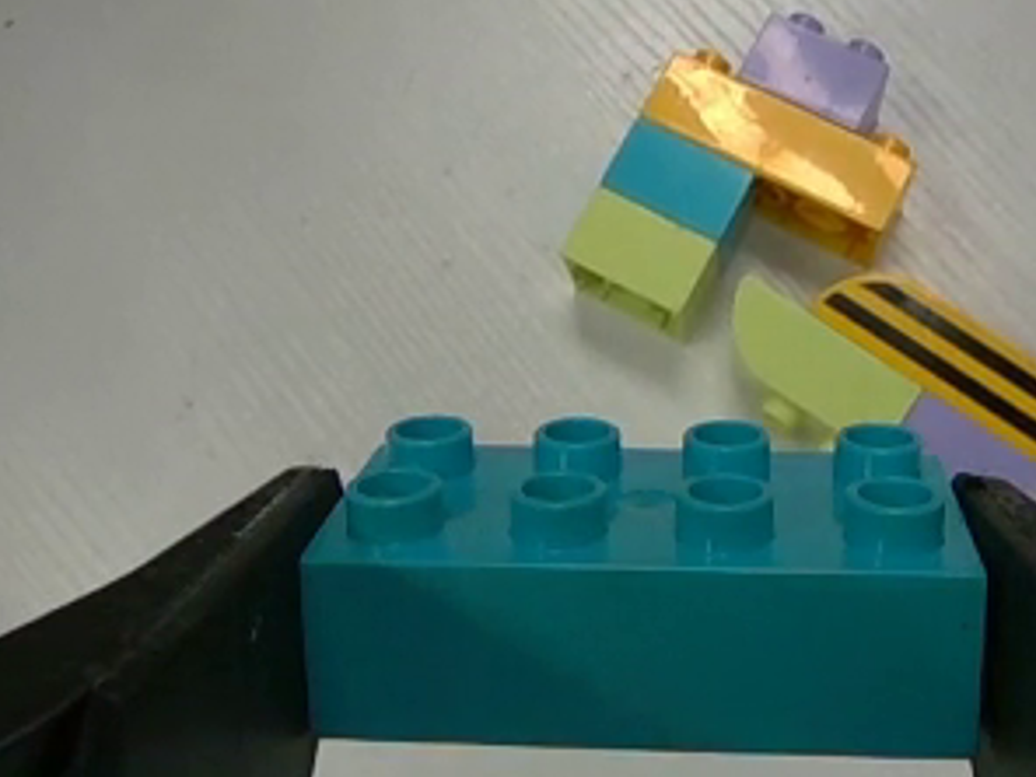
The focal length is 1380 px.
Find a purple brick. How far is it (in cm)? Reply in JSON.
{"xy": [827, 71], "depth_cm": 32.2}
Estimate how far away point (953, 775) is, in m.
0.311
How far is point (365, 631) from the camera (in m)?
0.127
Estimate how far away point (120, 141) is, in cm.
36.5
